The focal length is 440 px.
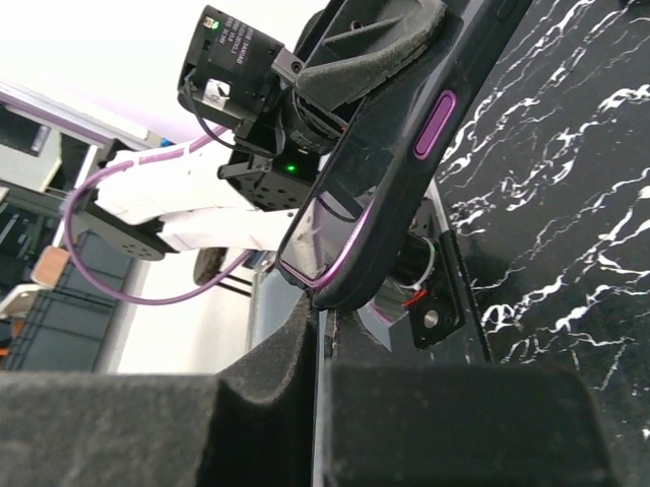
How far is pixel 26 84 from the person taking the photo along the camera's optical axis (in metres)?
0.67

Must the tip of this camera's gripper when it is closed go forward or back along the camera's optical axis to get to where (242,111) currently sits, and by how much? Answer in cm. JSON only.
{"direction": "forward", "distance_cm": 14.3}

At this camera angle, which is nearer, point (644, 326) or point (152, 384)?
point (152, 384)

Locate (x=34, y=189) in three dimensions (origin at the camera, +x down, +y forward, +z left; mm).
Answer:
(-341, 2860, 1829)

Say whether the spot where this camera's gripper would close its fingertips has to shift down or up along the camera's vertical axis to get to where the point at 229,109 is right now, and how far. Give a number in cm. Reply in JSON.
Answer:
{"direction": "up", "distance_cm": 10.8}

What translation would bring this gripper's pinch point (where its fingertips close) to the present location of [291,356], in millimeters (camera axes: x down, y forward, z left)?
(3, -62, 7)

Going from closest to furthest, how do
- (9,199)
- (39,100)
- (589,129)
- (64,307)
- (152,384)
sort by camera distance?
1. (152,384)
2. (589,129)
3. (39,100)
4. (64,307)
5. (9,199)

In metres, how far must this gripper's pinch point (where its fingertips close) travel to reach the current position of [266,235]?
0.33

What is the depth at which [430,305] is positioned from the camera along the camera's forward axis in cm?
49.4

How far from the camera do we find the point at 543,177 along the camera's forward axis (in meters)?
0.42

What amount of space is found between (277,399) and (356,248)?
6.5 centimetres

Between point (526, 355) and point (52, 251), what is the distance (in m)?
2.43

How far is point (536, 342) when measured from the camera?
36.3 centimetres

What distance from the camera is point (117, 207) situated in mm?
459

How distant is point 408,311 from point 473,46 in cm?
43.3

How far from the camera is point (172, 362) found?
7.329 feet

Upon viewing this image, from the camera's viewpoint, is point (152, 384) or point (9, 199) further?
point (9, 199)

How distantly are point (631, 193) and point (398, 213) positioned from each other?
12.76 inches

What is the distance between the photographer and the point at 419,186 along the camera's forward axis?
110mm

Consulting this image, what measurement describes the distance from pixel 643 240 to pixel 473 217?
0.615 ft

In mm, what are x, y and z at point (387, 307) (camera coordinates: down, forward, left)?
(84, 567, -82)

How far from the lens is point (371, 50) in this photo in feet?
0.59

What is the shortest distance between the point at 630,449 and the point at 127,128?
0.76 metres

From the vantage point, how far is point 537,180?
0.43 metres

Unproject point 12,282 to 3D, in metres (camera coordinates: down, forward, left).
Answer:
(0.223, 2.575, 1.769)

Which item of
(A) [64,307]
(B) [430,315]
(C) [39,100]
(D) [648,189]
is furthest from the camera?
(A) [64,307]
